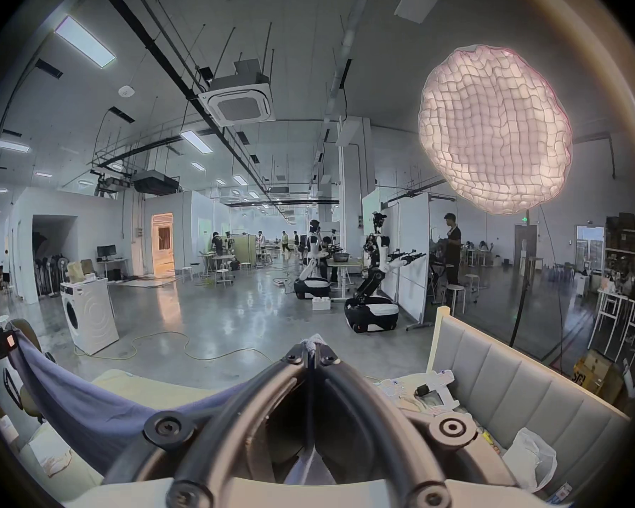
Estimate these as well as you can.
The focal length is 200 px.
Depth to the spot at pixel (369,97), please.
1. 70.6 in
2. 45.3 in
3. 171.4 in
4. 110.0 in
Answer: 3
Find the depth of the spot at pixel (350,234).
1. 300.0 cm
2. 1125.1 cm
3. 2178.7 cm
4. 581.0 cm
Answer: 4
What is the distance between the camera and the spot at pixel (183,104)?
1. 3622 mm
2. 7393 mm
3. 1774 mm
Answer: 1
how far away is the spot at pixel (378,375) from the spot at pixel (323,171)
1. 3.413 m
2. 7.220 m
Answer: 2
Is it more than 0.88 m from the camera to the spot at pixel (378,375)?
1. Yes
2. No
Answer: 1
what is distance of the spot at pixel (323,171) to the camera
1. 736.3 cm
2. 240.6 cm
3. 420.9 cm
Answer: 1
